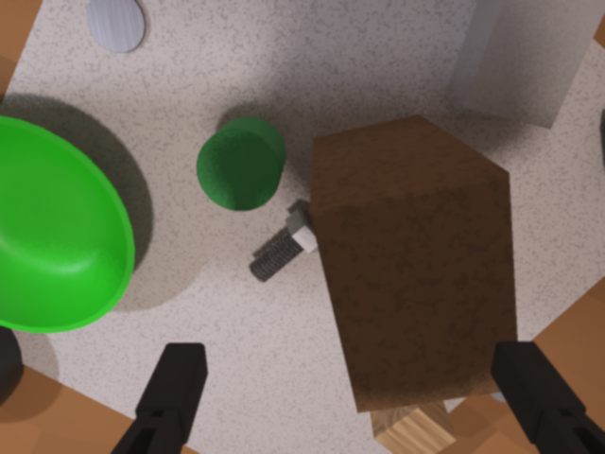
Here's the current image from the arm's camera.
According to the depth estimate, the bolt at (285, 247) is 19 centimetres from the camera.
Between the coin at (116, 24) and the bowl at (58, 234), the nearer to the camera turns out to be the coin.
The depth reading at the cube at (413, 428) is 21 centimetres.
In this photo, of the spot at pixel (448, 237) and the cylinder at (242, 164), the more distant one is the cylinder at (242, 164).
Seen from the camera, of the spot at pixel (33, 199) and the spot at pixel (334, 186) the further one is the spot at pixel (33, 199).
